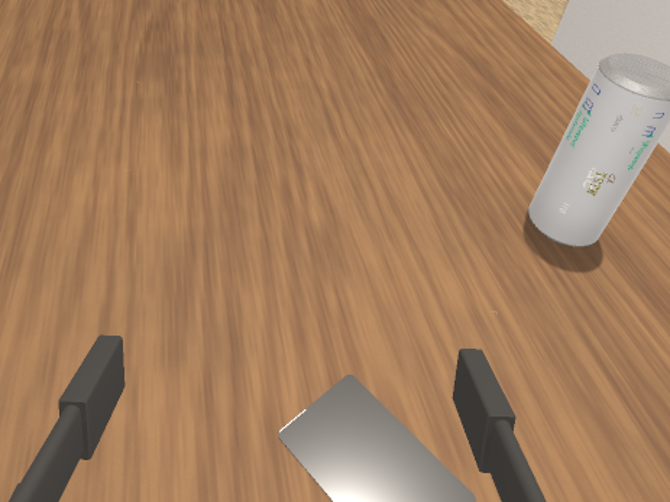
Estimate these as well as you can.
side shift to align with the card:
right: 3.7 centimetres
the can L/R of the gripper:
right
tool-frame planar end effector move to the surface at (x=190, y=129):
left: 9.2 centimetres / up: 0.7 centimetres
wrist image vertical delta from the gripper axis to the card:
down: 10.7 centimetres
